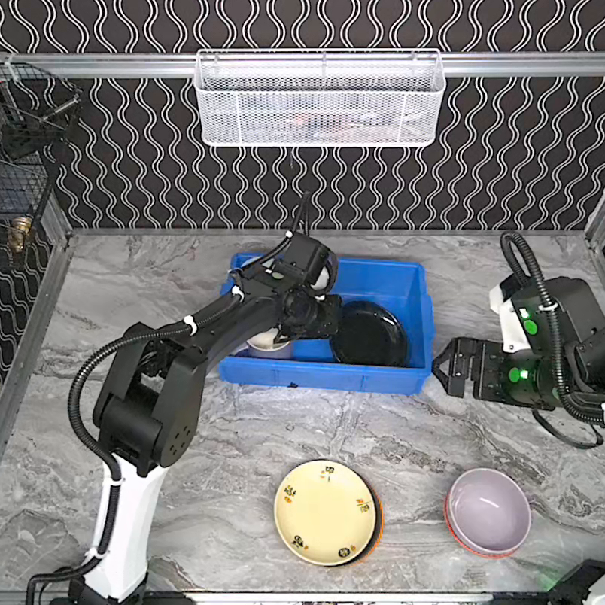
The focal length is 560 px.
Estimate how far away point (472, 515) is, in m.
0.808
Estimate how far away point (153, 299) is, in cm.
111.4
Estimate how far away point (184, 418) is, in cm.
57.1
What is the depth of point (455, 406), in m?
0.971
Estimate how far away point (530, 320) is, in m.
0.521
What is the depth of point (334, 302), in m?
0.887
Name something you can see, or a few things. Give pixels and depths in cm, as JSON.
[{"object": "white wire mesh basket", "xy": [387, 106], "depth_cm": 96.3}, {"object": "lavender bowl", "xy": [487, 512], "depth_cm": 83.1}]
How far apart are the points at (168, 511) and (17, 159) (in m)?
0.627
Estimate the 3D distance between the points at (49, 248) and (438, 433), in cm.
91.0
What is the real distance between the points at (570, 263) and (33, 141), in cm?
105.4
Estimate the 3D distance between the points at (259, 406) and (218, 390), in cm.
8.0
